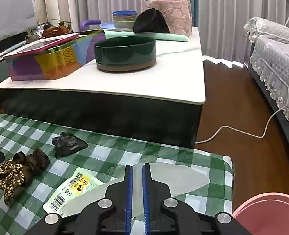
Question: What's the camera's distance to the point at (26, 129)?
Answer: 36.6 cm

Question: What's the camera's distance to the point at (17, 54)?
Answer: 32.5 cm

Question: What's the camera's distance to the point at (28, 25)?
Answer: 125.9 cm

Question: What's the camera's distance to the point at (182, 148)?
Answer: 30.2 cm

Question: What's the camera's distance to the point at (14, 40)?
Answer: 118.5 cm

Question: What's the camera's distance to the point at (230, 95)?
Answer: 109.6 cm

